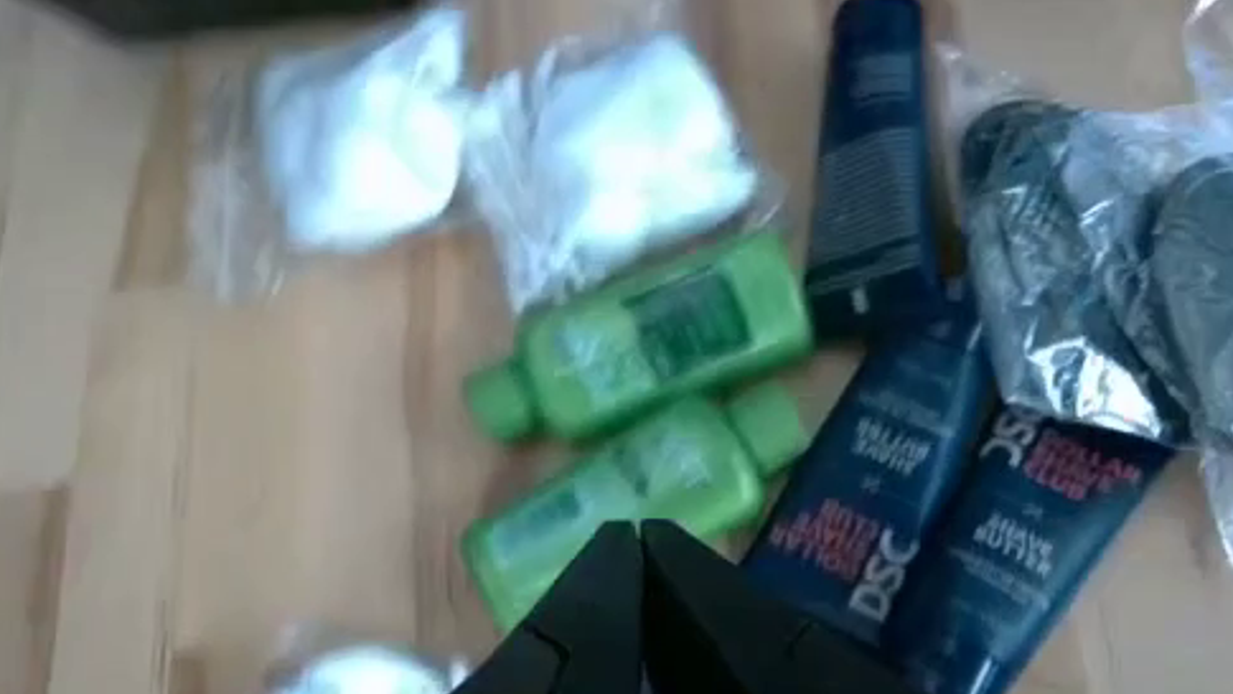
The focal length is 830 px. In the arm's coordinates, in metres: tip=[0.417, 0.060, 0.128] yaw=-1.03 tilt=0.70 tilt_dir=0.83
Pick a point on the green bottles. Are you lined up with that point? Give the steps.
Green bottles: at (644, 397)
Spot straight below the gripper: (720, 613)
Error right in the picture ≈ -0.017 m
Error up in the picture ≈ 0.058 m
Picture right, in the arm's axes = (cos(yaw), sin(yaw)) = (cos(-1.03), sin(-1.03)) = (0.515, -0.857)
Picture up, in the arm's axes = (-sin(yaw), cos(yaw)) = (0.857, 0.515)
Move = error right × picture right + error up × picture up = -0.017 × (0.515, -0.857) + 0.058 × (0.857, 0.515) = (0.041, 0.044) m
Target = tip + move = (0.417, 0.060) + (0.041, 0.044) = (0.458, 0.104) m
Distance to move = √(0.041² + 0.044²) = 0.060 m
Lined up (within 0.02 m)? 0.060 ≥ 0.02, so no
